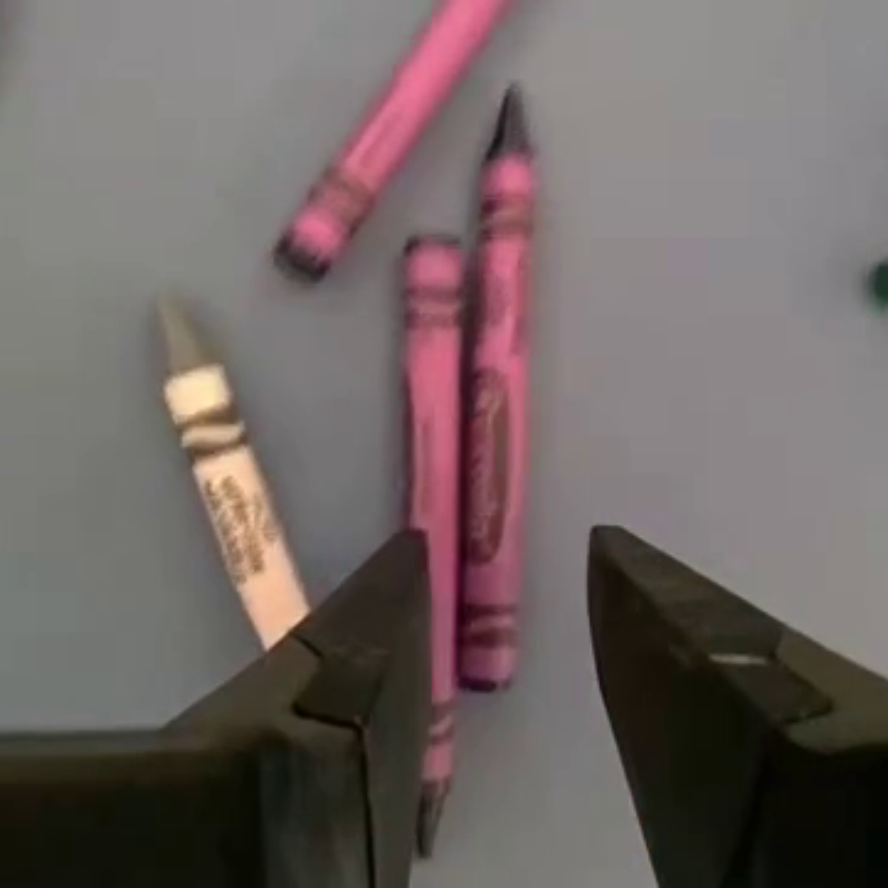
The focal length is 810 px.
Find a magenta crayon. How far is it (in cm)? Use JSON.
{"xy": [499, 368], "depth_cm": 11.9}
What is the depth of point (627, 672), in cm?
9.0
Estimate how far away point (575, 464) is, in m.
0.13
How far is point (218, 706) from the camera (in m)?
0.06
